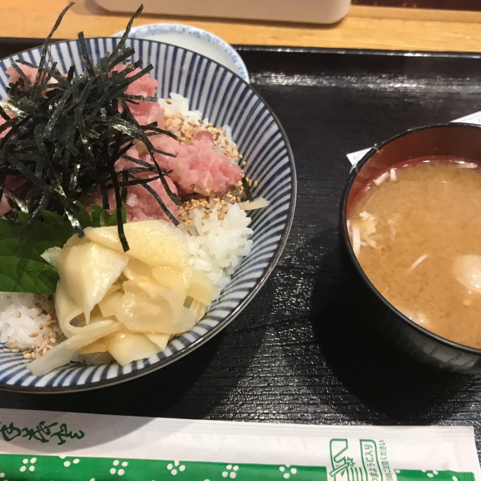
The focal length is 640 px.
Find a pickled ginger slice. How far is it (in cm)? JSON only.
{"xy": [71, 347], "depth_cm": 29.8}
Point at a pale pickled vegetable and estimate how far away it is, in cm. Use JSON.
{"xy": [125, 293], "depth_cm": 30.4}
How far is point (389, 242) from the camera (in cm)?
33.5
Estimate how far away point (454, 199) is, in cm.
34.6
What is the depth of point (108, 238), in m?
0.305
